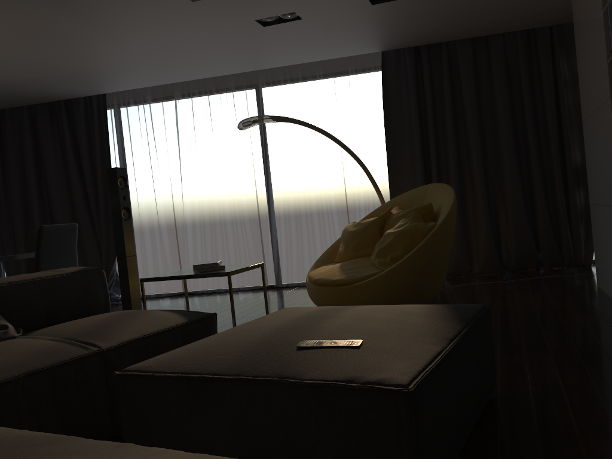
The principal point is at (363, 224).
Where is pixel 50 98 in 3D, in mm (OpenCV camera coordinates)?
(-3646, -1466, 6120)

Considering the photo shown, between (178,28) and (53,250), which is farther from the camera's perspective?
(178,28)

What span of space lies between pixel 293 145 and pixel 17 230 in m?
3.64

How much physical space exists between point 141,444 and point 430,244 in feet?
7.22

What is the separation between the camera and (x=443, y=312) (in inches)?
80.3

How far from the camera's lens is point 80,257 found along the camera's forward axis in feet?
21.8

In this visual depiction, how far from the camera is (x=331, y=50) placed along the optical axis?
17.7 ft

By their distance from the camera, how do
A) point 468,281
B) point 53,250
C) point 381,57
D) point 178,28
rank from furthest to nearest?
point 381,57 > point 468,281 > point 178,28 > point 53,250

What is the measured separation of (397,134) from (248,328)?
13.4ft

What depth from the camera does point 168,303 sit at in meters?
6.00

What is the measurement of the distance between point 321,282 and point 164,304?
297cm

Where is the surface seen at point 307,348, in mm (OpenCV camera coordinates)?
(-177, 388, 1646)

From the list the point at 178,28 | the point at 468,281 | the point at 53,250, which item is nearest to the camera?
the point at 53,250

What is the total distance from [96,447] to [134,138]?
6.16 metres

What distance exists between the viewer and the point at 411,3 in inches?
171

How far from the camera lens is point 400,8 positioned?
174 inches

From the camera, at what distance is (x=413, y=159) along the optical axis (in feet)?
18.7

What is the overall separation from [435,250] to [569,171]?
2640mm

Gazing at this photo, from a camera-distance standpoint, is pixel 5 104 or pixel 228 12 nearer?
pixel 228 12

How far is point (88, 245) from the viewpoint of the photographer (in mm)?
6589

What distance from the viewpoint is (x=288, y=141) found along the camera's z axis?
631 cm

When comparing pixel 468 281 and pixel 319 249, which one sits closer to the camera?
pixel 468 281

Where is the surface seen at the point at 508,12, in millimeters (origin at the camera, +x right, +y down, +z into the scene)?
(1319, -1928, 4793)
